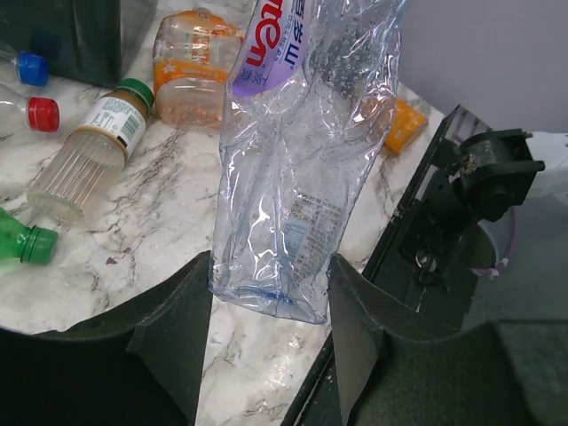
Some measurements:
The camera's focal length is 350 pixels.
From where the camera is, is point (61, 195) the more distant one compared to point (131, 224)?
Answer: No
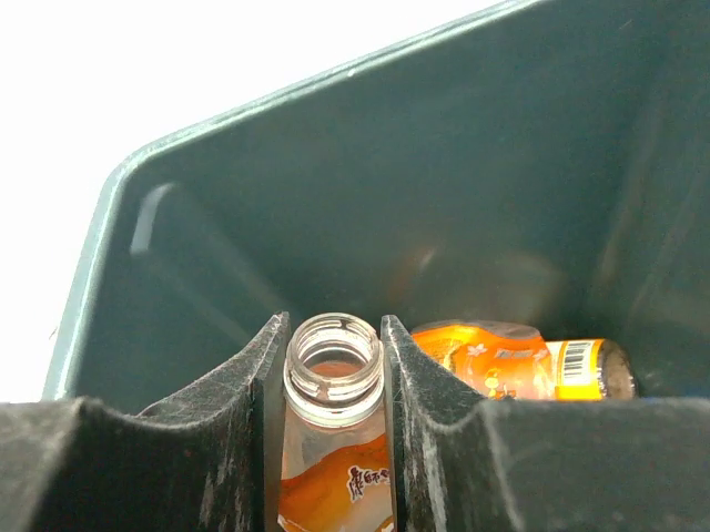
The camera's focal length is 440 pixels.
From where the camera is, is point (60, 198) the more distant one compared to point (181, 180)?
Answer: Yes
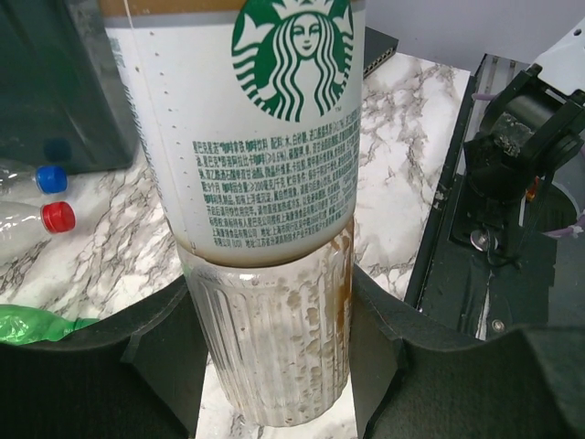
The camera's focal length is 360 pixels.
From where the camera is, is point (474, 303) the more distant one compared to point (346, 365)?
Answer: Yes
